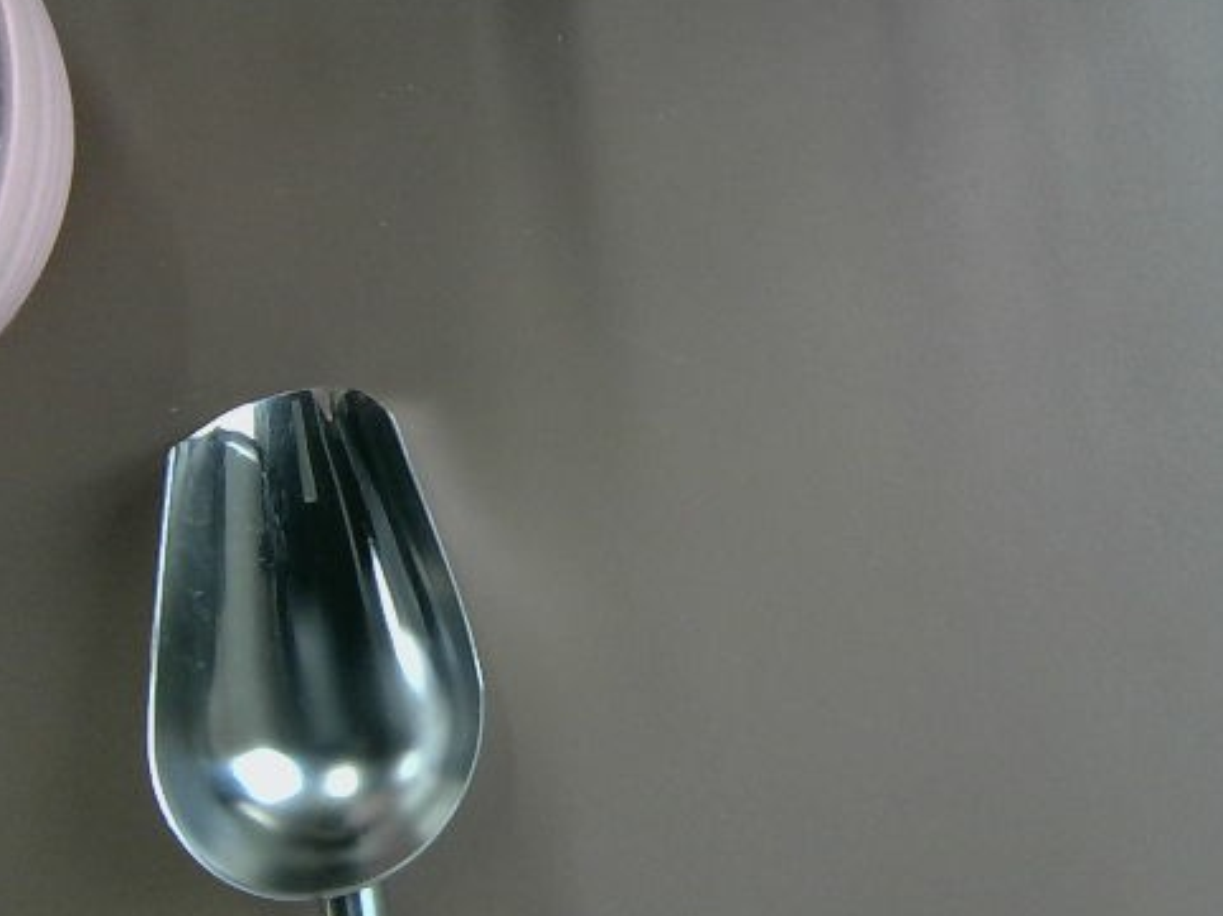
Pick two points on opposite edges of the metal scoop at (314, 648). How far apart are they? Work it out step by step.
Actual size ~ 14.7 cm
Edge pixels: (314, 392), (314, 896)
Size in pixels = 896 - 392 = 504 px
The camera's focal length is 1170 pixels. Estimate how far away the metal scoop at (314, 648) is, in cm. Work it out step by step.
Depth = focal length * actual size / size in pixels = 1170 * 14.7 / 504 = 34.1 cm
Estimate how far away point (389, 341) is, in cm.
37.9
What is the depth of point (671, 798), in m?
0.38
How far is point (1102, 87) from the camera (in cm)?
39.0
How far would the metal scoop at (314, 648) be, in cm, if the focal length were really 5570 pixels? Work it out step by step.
Depth = focal length * actual size / size in pixels = 5570 * 14.7 / 504 = 162.5 cm
